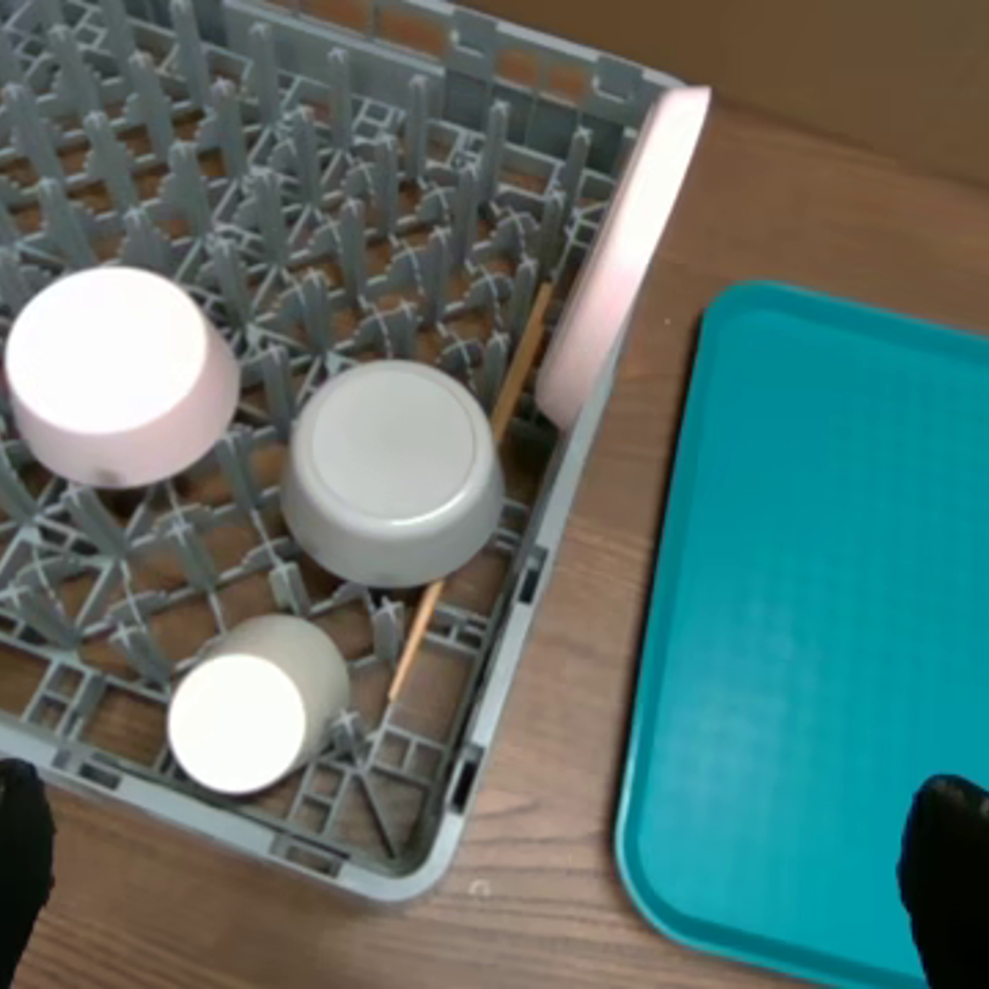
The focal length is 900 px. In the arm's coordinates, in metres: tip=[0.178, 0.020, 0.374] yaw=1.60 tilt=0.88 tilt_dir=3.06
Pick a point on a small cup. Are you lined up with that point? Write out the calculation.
Small cup: pixel (388, 476)
Going straight down, the gripper lands at: (388, 868)
Gap right in the picture ≈ -0.009 m
Gap up in the picture ≈ 0.173 m
Picture right, in the arm's axes = (cos(yaw), sin(yaw)) = (cos(1.60), sin(1.60)) = (-0.029, 1.000)
Picture up, in the arm's axes = (-sin(yaw), cos(yaw)) = (-1.000, -0.029)
Move = gap right × picture right + gap up × picture up = -0.009 × (-0.029, 1.000) + 0.173 × (-1.000, -0.029) = (-0.173, -0.014) m
Goal = tip + move = (0.178, 0.020) + (-0.173, -0.014) = (0.005, 0.006) m
Distance to move = √((-0.173)² + (-0.014)²) = 0.174 m
Lined up (within 0.02 m)? 0.174 ≥ 0.02, so no
